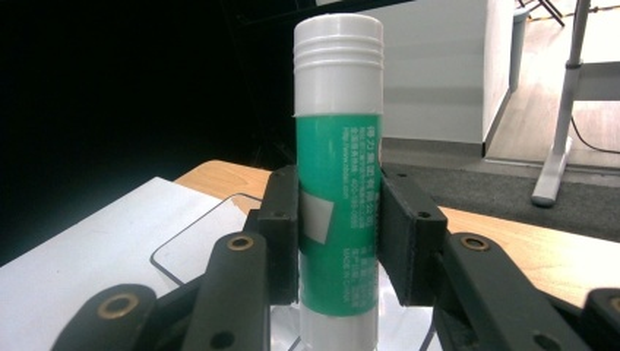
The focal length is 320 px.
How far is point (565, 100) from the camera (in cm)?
121.1
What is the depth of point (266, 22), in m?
1.058
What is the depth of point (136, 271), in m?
0.314
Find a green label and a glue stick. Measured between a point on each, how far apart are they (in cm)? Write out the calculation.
Green label: pixel (338, 139), depth ≈ 8.8 cm
Glue stick: pixel (338, 40), depth ≈ 8.5 cm
Offset across the image ≈ 2.6 cm
Depth offset = 8.8 − 8.5 = 0.3 cm
Total distance = √(offset across the image² + depth offset²) = √(2.6² + 0.3²) = 2.6 cm
